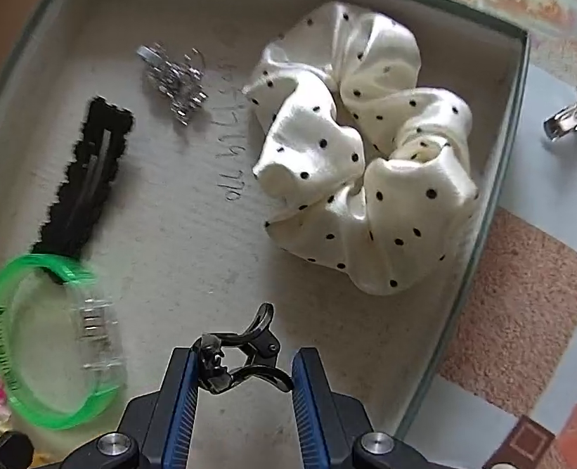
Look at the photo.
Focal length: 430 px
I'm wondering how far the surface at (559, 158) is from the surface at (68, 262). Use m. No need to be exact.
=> 0.20m.
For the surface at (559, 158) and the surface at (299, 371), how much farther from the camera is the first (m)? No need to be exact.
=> 0.03m.
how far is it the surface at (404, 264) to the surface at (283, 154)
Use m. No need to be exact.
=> 0.05m.
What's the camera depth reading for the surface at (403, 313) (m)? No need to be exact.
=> 0.14m.
